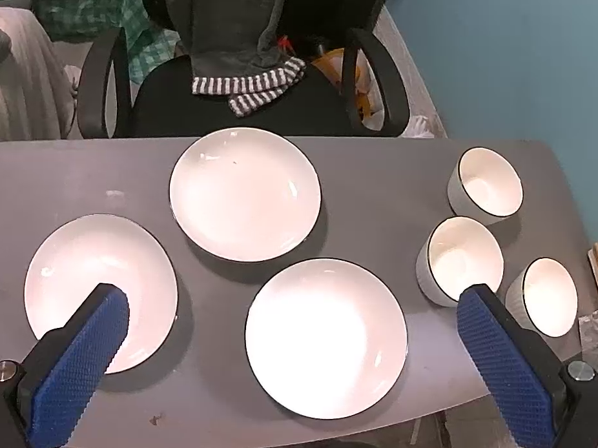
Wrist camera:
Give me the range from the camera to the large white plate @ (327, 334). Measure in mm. The depth is 392 millimetres.
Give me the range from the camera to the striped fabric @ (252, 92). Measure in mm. The depth is 829 millimetres.
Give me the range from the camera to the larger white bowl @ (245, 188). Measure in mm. The depth is 464 millimetres.
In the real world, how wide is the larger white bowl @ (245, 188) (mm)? The larger white bowl @ (245, 188): about 169 millimetres.
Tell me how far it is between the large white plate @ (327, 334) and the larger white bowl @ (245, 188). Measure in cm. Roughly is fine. Somewhere around 19 centimetres.
